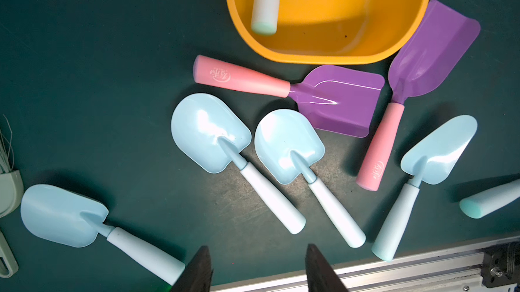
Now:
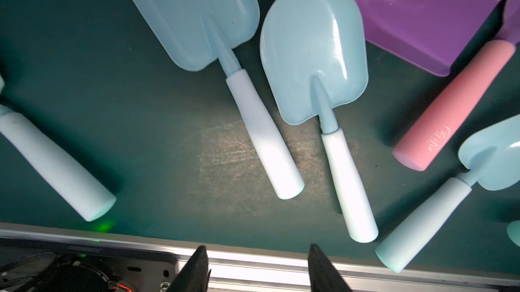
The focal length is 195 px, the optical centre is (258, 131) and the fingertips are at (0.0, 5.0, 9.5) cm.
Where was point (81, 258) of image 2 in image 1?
out of view
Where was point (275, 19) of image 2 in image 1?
[260, 133]
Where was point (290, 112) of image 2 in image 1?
[283, 177]
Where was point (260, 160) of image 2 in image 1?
[273, 210]
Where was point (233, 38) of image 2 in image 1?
[238, 147]
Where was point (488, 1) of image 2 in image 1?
[375, 91]
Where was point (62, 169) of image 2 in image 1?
[149, 255]
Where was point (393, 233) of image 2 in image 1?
[379, 233]
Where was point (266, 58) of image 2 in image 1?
[261, 153]
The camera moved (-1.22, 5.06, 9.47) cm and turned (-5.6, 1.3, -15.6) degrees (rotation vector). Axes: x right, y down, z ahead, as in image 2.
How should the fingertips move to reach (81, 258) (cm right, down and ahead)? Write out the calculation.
In image 1: out of view, so can't triangulate
Depth ≈ 21.6 cm
Right of the camera ≈ -19.8 cm
Down from the camera ≈ 13.2 cm
From the fingertips = (right, down, depth) - fingertips = (-19.8, 13.2, 21.6) - (0.0, 5.0, 9.5) = (-19.8, 8.2, 12.1) cm
If I closed now, would that point be between the fingertips? no
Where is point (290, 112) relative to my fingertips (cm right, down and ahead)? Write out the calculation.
In image 1: (283, 177)
Lens distortion: small, but non-square pixels can throw off triangulation
Depth ≈ 15.9 cm
Right of the camera = (x - centre x) * depth / focal length = (290 - 258) * 15.9 / 195 = 2.6 cm
Down from the camera = (y - centre y) * depth / focal length = (112 - 131) * 15.9 / 195 = -1.5 cm
From the fingertips = (right, down, depth) - fingertips = (2.6, -1.5, 15.9) - (0.0, 5.0, 9.5) = (2.6, -6.5, 6.4) cm
If I closed now, would that point be between the fingertips? no
